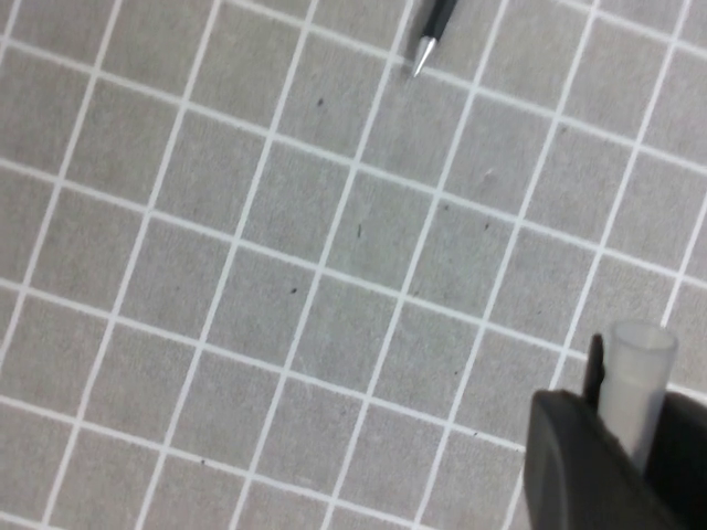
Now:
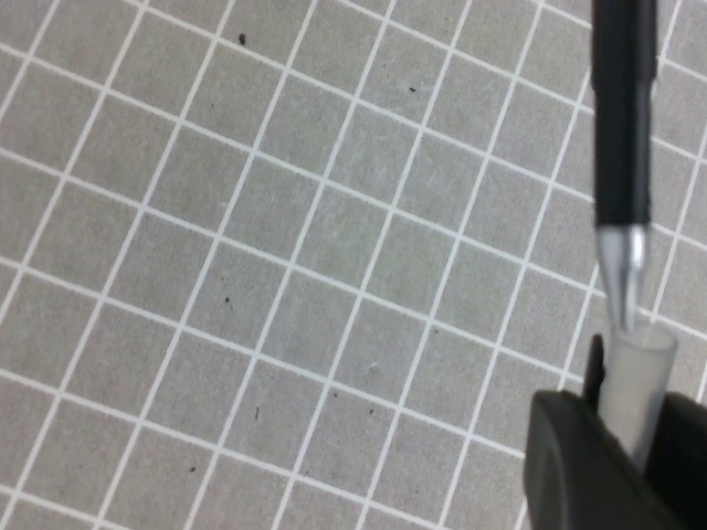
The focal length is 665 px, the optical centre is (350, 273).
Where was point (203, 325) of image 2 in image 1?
[295, 134]
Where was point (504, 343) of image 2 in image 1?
[644, 143]
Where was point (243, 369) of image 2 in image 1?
[342, 182]
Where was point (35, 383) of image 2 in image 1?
[122, 202]
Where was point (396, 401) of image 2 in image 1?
[515, 213]
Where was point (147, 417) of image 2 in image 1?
[242, 236]
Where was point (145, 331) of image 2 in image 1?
[232, 143]
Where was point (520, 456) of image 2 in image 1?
[661, 271]
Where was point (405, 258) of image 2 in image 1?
[525, 46]
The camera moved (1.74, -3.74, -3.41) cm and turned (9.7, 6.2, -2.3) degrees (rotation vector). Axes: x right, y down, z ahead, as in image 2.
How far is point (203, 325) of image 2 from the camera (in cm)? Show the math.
Match in image 1: (295, 134)
Lens distortion: small
Corrected for the turn = (295, 134) rotated by (-9.7, -6.2, 2.3) degrees = (227, 244)
Shift in y = 244 − 325 = -81 px
Pixels from centre = 244 − 273 = -29 px
Depth = (focal length × move down − pixels from centre × move ahead) / shift = (665 × (-3.74) − (-29) × (-3.41)) / (-81) = (-2487.1 − 98.89) / (-81) = -2585.99 / (-81) = 31.9 cm
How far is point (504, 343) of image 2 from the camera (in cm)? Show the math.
Match in image 1: (644, 143)
Lens distortion: small
Corrected for the turn = (644, 143) rotated by (-9.7, -6.2, 2.3) degrees = (560, 270)
Shift in y = 270 − 343 = -73 px
Pixels from centre = 270 − 273 = -3 px
Depth = (focal length × move down − pixels from centre × move ahead) / shift = (665 × (-3.74) − (-3) × (-3.41)) / (-73) = (-2487.1 − 10.23) / (-73) = -2497.33 / (-73) = 34.2 cm
